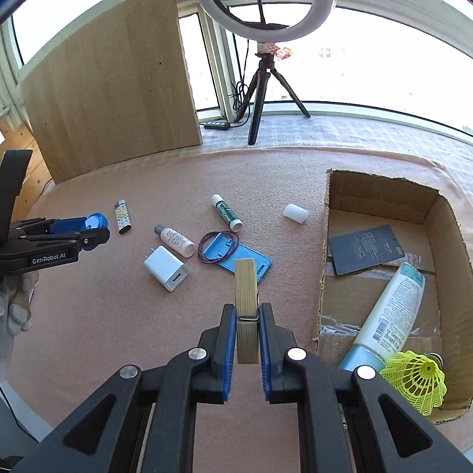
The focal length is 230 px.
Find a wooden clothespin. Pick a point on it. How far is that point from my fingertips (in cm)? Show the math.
Where the fingertips would meet: at (249, 314), depth: about 12.9 cm
Wooden clothespin: at (246, 307), depth: about 11.4 cm
Ahead = object depth - fingertip depth = 11.4 - 12.9 = -1.5 cm
Right of the fingertips: about -0.1 cm
Down from the fingertips: about -0.8 cm
Total distance = sqrt(ahead^2 + right^2 + down^2) = sqrt((-1.5)^2 + (-0.1)^2 + (-0.8)^2) = 1.7 cm
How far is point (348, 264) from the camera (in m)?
0.23
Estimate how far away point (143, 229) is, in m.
0.32
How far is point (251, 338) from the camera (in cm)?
10.8
